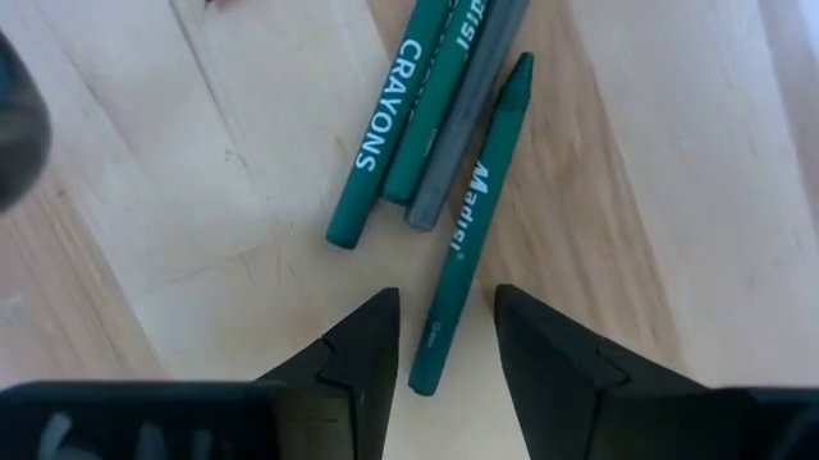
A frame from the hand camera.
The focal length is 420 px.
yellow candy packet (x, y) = not found
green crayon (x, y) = <467, 243>
